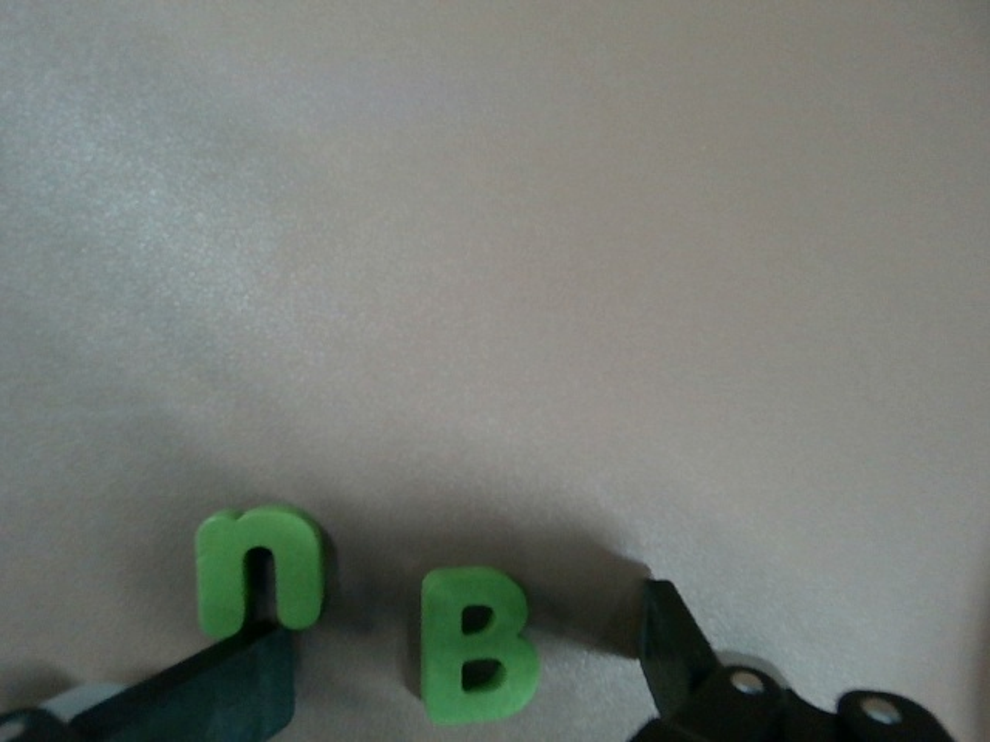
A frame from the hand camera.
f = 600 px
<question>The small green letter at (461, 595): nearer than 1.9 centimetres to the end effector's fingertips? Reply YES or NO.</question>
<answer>NO.</answer>
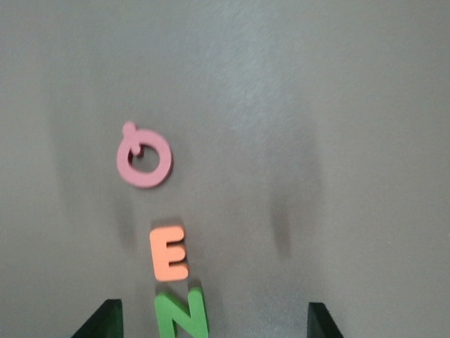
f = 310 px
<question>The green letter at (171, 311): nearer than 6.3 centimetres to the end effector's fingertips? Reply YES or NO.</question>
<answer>YES.</answer>
